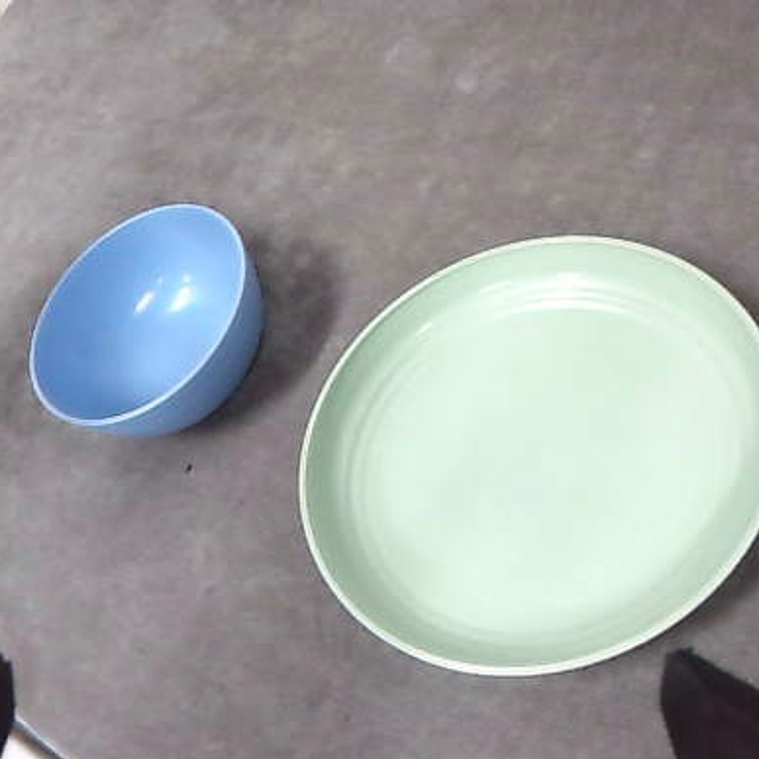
The left/right gap between the gripper fingers and the green plate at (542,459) measures 3.4 in right.
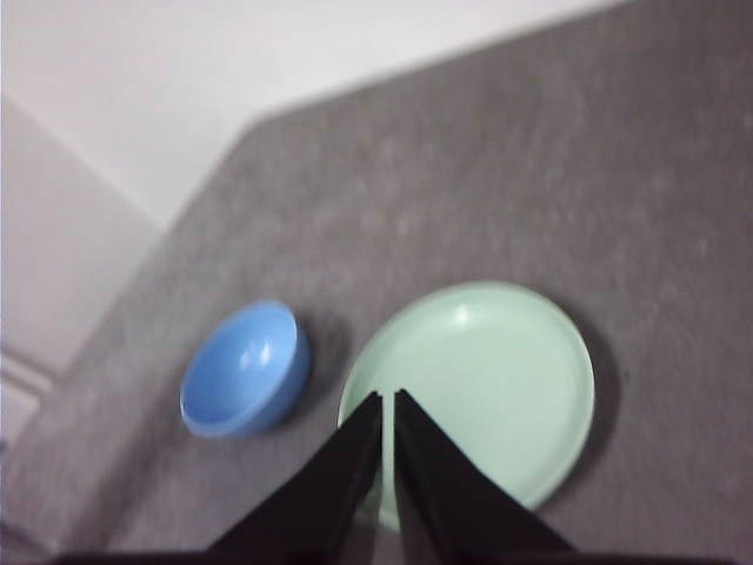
The left/right gap between the gripper fingers and the green plate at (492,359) measures 3.3 in right.
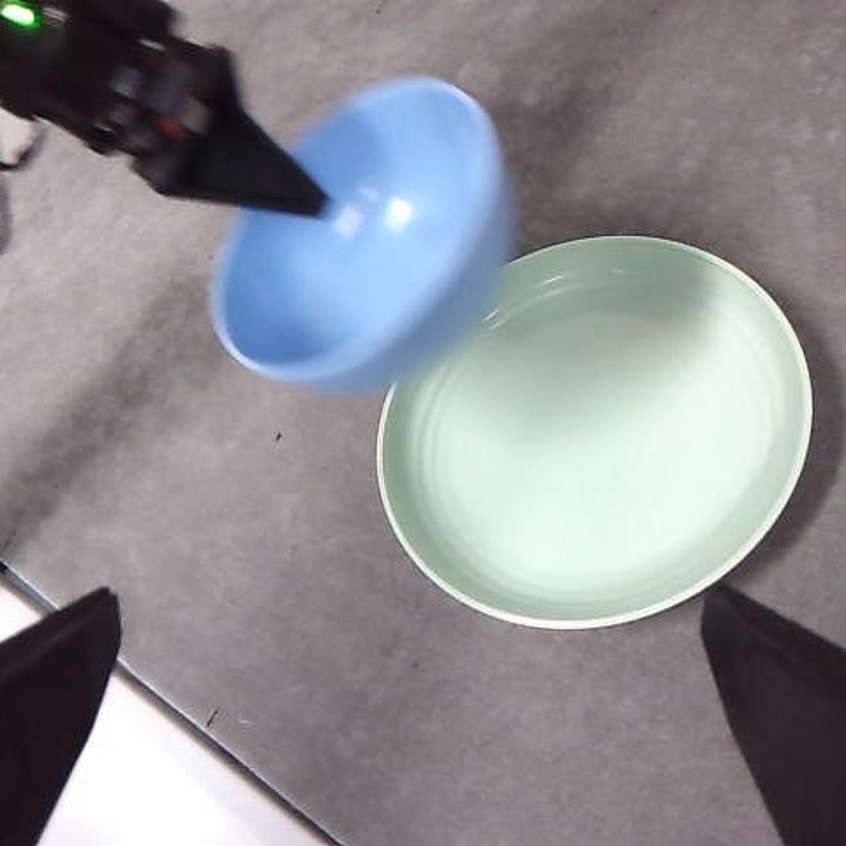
The left/right gap between the gripper fingers and the green plate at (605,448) measures 3.6 in right.
